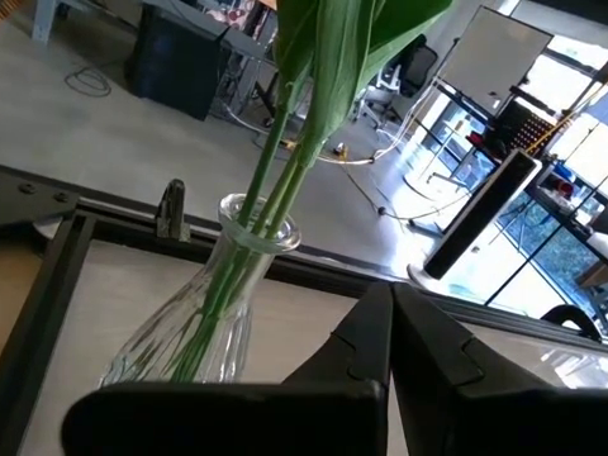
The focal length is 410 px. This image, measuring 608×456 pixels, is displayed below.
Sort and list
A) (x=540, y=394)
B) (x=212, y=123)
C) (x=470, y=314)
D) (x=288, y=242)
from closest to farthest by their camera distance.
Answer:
(x=540, y=394), (x=288, y=242), (x=470, y=314), (x=212, y=123)

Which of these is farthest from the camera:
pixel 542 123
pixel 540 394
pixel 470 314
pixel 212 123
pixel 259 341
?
pixel 212 123

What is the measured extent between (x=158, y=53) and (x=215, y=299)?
258.0 centimetres

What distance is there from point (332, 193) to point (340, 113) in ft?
9.237

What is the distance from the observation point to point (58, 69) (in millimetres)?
2290

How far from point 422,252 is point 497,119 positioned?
98.7 cm

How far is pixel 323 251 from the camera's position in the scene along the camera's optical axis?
225.5cm

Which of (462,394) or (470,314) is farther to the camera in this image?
(470,314)

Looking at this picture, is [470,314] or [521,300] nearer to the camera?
[470,314]

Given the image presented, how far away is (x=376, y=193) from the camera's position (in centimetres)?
331.9

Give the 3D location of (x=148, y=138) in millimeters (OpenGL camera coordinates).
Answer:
(-794, 460, -2186)

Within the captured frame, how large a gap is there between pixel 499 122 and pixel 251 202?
2.628 metres

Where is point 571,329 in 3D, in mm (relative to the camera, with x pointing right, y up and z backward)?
(417, -159, -600)

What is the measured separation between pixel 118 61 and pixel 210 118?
67.5 centimetres

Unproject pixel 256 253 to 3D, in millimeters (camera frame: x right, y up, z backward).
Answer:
(-18, -10, -164)

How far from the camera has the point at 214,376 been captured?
17.7 cm

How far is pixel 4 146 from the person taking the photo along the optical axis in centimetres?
162.8

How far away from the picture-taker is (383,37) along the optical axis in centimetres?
13.1

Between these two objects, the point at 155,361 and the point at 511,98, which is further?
the point at 511,98

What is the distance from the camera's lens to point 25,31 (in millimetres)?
2456

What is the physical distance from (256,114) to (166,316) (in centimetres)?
314.4

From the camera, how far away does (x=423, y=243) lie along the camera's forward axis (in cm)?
292.8

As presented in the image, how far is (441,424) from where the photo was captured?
2.36 inches
